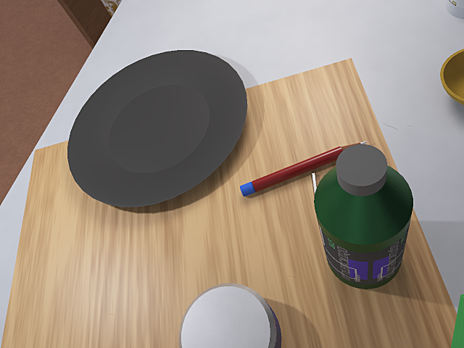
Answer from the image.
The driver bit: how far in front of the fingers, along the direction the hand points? Around 33.9 cm forward.
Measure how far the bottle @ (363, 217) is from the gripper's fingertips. My estimate: 21.0 cm.
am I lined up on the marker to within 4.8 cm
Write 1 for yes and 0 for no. 0
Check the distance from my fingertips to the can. Around 29.0 cm, I'd say.
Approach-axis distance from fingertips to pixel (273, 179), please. Approximately 34.8 cm.
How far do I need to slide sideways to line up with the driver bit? 9.3 cm right.
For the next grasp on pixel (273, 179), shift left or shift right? Going by the photo, right.
